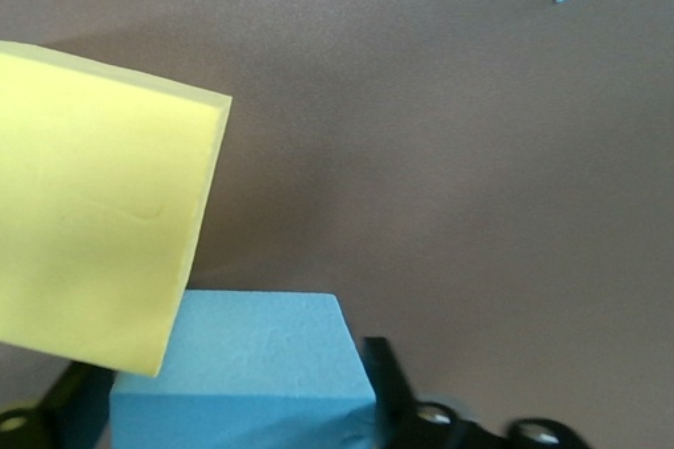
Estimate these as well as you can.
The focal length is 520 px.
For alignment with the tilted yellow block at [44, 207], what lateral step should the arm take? 0.035 meters to the left.
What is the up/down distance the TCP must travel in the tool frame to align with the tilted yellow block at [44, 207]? 0.059 meters up.
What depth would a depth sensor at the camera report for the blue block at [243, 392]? 0.118 meters.
